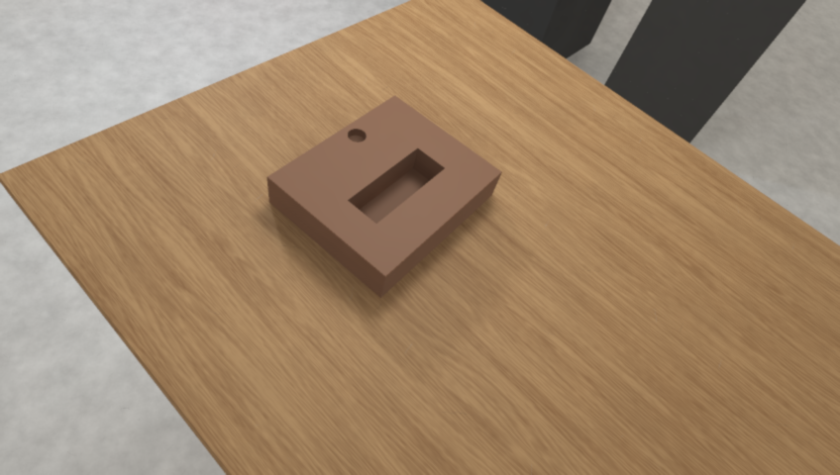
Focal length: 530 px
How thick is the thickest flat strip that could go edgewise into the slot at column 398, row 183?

roughly 39 mm

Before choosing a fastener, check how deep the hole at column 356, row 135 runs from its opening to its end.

roughly 10 mm

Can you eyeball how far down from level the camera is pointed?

roughly 54°

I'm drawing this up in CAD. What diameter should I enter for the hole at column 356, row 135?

roughly 20 mm

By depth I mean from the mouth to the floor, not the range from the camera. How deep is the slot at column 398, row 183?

roughly 33 mm

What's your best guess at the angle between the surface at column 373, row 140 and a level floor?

roughly 0°

